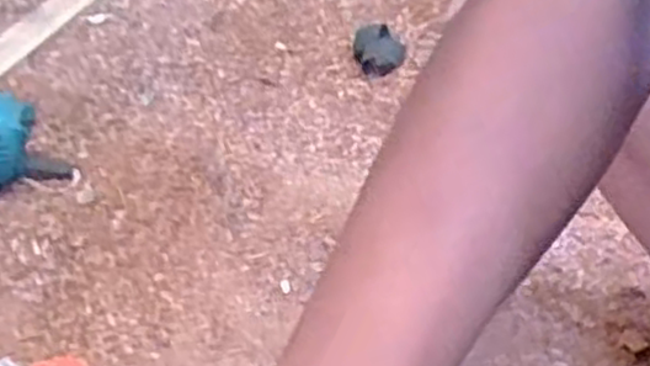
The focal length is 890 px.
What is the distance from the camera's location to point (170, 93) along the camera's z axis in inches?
38.28

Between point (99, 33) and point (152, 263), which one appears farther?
point (99, 33)

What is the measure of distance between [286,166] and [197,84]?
0.180 m

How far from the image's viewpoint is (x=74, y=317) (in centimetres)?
71.9

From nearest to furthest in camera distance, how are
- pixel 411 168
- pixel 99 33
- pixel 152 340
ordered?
pixel 411 168
pixel 152 340
pixel 99 33

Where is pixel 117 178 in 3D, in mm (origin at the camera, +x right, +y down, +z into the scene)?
(-194, -4, 858)

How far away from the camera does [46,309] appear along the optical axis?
0.734 metres

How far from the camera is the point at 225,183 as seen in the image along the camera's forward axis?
2.753ft

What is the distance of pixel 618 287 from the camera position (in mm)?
688

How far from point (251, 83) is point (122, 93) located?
13.6cm

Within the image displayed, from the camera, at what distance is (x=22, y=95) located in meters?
0.975

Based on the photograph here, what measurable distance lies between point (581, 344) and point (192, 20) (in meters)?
0.666

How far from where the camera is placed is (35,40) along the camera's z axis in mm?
1047

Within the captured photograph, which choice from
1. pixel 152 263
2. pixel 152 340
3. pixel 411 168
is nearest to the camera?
pixel 411 168

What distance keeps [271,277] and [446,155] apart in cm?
46.6

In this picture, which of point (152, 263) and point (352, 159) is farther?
point (352, 159)

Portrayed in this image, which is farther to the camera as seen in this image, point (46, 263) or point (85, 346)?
point (46, 263)

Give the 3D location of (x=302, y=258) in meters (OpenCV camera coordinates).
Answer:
(-0.018, 0.063, 0.749)

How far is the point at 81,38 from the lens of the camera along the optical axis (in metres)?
1.072

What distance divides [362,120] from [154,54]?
27.5cm

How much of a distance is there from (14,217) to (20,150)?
0.065 meters

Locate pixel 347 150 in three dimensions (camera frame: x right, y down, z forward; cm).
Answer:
(2.3, -3.1, 87.8)

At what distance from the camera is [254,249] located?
770 mm
